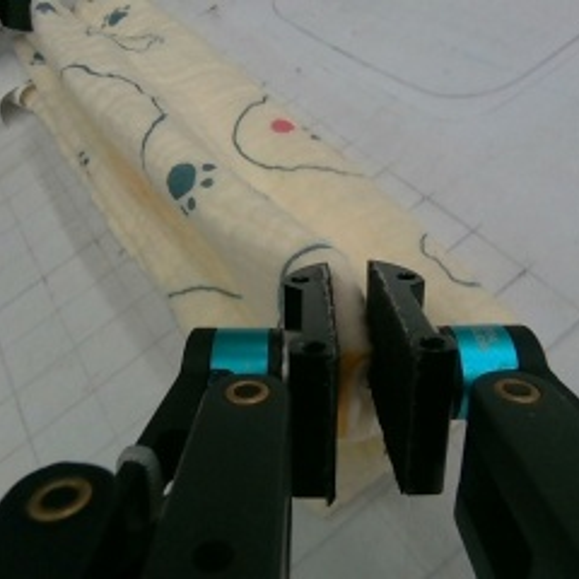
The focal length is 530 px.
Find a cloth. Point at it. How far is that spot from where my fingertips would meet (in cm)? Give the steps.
Where the fingertips would meet: pixel (335, 319), depth: about 11.2 cm
Cloth: pixel (235, 201), depth: about 14.7 cm
Ahead = object depth - fingertip depth = 14.7 - 11.2 = 3.5 cm
Right of the fingertips: about -2.5 cm
Down from the fingertips: about -3.1 cm
Distance = sqrt(ahead^2 + right^2 + down^2) = sqrt(3.5^2 + (-2.5)^2 + (-3.1)^2) = 5.3 cm
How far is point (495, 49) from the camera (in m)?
0.19
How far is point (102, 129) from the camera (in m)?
0.20
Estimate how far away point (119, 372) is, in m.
0.16
